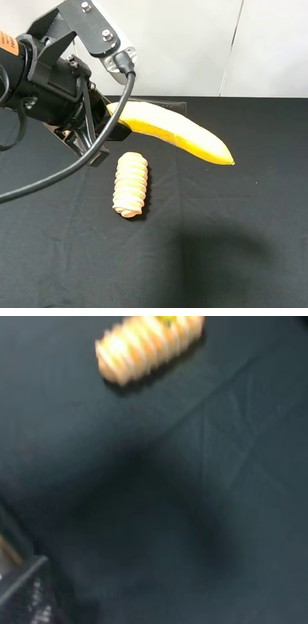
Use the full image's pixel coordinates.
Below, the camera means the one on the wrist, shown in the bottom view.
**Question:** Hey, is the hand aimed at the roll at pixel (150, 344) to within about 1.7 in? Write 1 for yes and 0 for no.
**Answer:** 0

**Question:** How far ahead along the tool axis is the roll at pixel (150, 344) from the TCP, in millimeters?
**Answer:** 378

